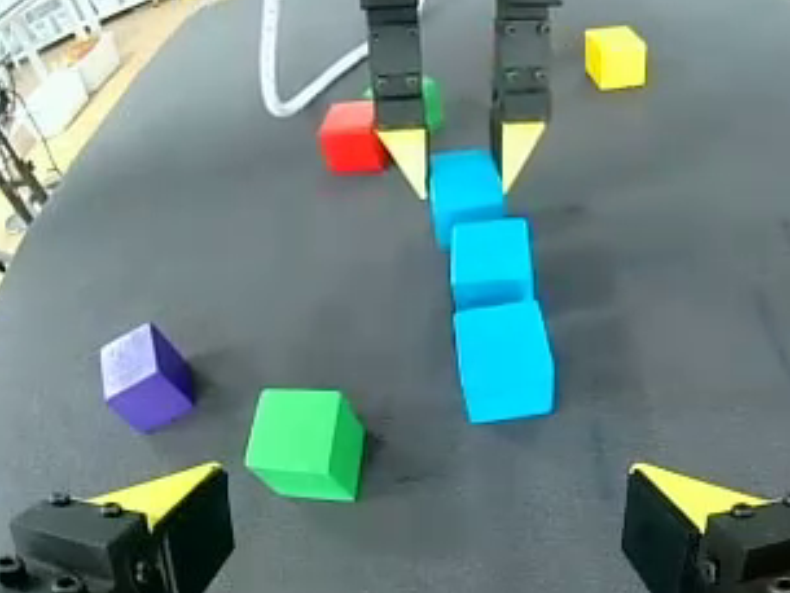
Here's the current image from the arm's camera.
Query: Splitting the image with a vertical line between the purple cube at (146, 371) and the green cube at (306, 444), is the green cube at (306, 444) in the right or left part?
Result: Right.
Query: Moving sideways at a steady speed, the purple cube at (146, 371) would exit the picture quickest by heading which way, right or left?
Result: Left.
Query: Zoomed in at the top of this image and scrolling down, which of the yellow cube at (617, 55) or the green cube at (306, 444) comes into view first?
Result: The yellow cube.
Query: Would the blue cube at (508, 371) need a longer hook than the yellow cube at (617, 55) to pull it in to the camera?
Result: No.
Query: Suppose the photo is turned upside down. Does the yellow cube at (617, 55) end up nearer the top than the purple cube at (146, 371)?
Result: No.
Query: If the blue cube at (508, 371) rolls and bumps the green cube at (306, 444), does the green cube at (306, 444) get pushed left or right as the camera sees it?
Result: Left.
